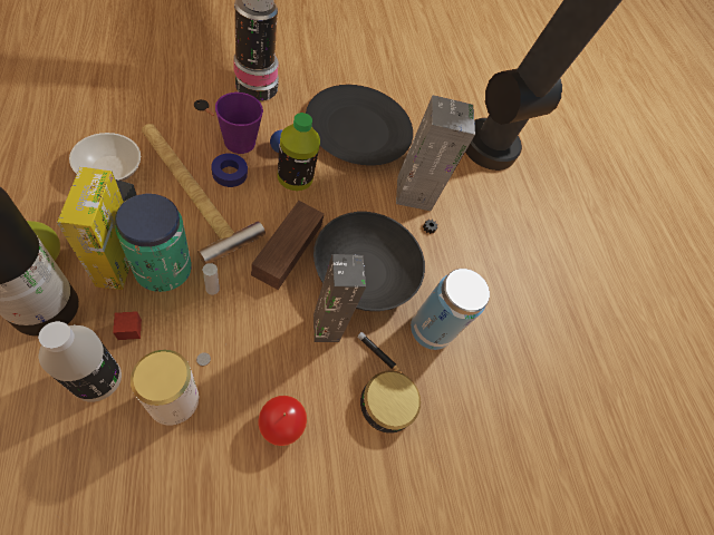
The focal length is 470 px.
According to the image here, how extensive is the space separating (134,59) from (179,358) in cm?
69.1

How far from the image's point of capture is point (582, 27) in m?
0.732

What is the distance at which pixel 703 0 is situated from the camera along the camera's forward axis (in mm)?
1609

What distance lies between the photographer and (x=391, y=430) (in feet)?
2.201

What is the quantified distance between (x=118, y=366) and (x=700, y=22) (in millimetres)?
1913

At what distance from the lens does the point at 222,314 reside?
727mm

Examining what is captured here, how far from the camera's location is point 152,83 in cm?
92.7

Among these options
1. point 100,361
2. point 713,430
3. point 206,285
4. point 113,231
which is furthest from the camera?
point 713,430

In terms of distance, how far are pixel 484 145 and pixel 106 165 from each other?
718 millimetres

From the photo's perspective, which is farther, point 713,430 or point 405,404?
point 713,430

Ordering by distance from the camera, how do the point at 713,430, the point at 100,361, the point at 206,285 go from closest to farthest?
the point at 100,361, the point at 206,285, the point at 713,430

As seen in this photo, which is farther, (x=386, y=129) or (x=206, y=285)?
(x=386, y=129)

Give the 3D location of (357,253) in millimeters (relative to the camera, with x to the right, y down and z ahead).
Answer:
(1, -24, 826)

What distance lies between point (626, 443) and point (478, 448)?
0.844ft

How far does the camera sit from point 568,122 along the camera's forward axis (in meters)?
1.134

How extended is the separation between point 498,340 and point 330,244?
1.074ft

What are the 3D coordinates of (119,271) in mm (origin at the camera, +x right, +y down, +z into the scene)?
(-345, 6, 690)

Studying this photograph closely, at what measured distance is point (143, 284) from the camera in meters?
0.708

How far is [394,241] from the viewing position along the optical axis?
83.3 centimetres

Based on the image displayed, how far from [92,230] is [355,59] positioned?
2.433 feet

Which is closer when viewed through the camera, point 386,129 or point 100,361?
point 100,361

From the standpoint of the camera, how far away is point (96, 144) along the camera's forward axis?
0.809m

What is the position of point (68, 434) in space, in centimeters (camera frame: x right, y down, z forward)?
(-37.0, 21.4, 60.8)
